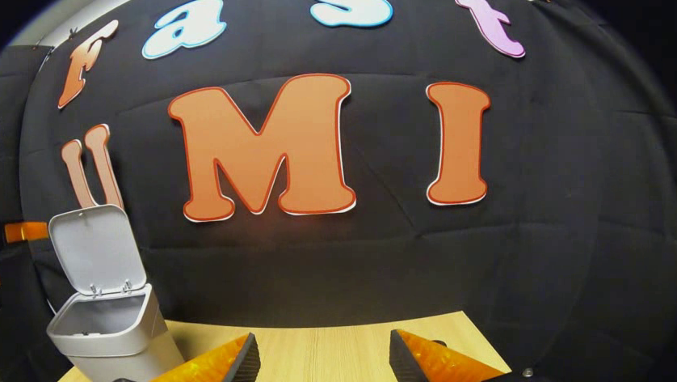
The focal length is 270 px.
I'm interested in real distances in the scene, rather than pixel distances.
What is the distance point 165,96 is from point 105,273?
0.445 meters

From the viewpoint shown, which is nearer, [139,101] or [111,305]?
[111,305]

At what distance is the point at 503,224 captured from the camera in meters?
0.549

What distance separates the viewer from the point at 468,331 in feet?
1.732

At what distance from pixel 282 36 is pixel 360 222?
478 millimetres

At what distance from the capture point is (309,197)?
0.507m

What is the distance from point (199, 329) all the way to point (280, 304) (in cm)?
30.1

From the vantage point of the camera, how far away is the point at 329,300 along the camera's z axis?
0.576 m

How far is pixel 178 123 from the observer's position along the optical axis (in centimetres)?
45.6

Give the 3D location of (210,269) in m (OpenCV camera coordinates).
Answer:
(-0.304, 0.203, 0.536)

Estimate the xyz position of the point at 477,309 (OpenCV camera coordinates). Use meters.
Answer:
(0.427, 0.372, 0.611)

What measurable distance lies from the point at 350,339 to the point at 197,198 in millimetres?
536

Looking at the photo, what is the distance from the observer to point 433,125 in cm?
49.0

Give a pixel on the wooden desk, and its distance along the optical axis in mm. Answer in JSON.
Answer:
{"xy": [321, 358], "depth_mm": 490}

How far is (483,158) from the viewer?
0.511 metres

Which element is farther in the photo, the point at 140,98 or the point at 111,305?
the point at 140,98

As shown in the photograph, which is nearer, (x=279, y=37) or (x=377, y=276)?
(x=279, y=37)

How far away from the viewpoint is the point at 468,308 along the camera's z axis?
2.000ft

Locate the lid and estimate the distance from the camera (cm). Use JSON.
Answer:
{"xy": [94, 248], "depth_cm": 31.9}
